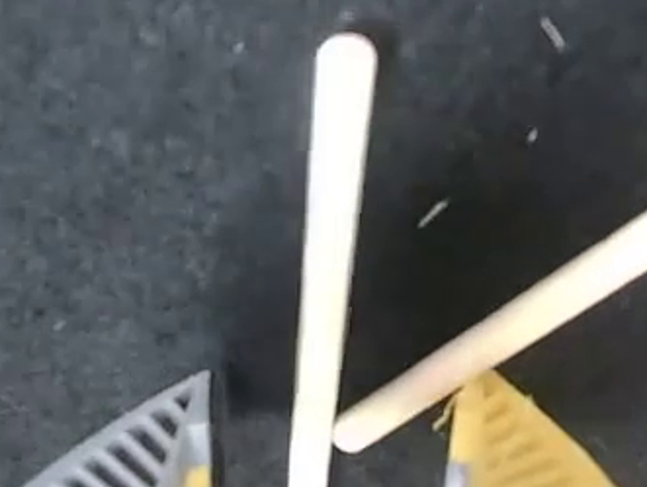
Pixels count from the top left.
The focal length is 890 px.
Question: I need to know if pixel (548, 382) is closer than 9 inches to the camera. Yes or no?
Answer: yes

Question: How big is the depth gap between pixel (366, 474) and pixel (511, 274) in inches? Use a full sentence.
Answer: Compared with pixel (511, 274), pixel (366, 474) is farther from the lens by 0.8 inches.

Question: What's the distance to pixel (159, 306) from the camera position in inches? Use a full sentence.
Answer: From where the picture was taken, pixel (159, 306) is about 4.7 inches away.

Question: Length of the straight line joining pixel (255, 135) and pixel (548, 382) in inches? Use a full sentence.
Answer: The vector from pixel (255, 135) to pixel (548, 382) has a length of 2.2 inches.

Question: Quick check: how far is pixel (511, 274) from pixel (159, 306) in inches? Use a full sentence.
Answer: distance from pixel (511, 274) to pixel (159, 306) is roughly 1.8 inches

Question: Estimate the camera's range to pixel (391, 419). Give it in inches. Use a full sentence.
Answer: From where the picture was taken, pixel (391, 419) is about 5.0 inches away.

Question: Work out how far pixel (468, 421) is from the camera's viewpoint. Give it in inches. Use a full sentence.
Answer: Along the camera's viewing axis, pixel (468, 421) is 4.5 inches out.

